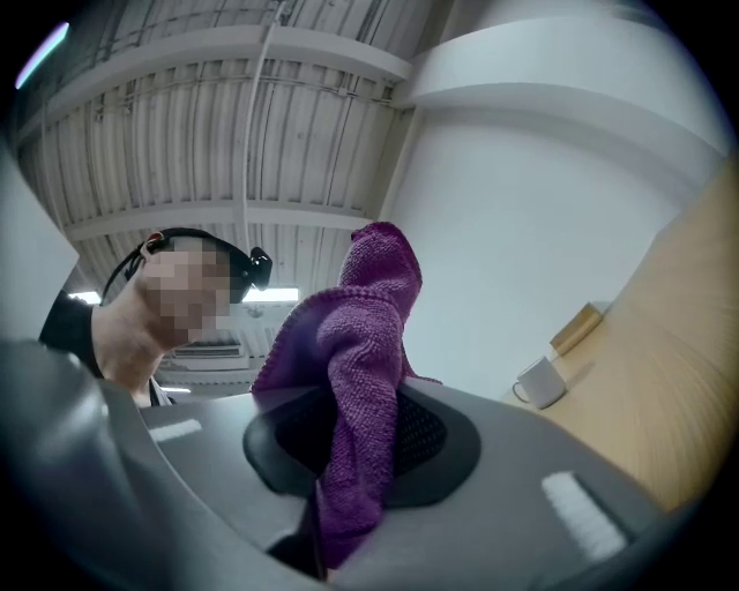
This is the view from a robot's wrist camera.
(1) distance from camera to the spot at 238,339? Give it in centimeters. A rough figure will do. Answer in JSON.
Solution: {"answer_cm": 275}
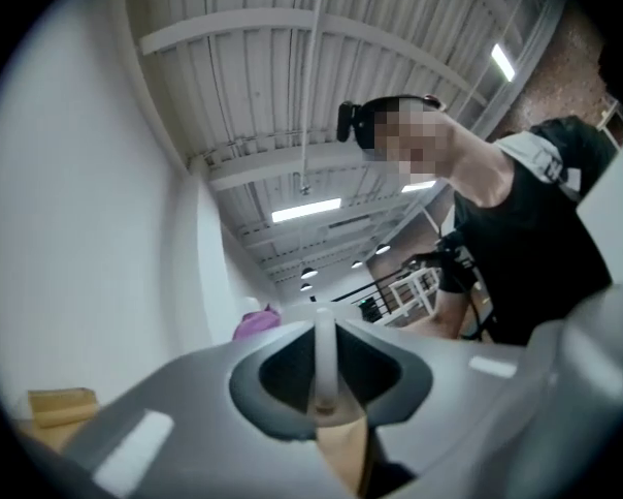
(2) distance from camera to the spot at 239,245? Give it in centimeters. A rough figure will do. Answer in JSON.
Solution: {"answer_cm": 276}
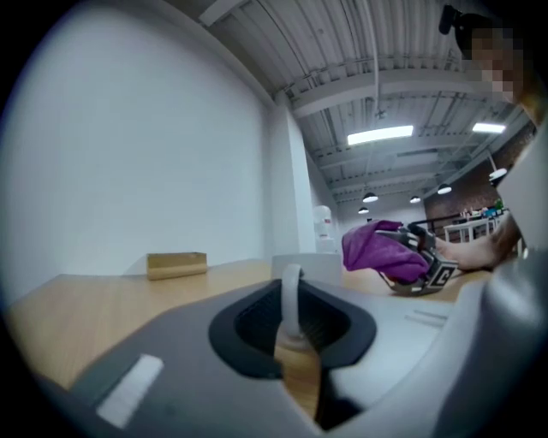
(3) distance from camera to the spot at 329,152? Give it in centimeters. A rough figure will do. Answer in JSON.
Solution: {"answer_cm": 281}
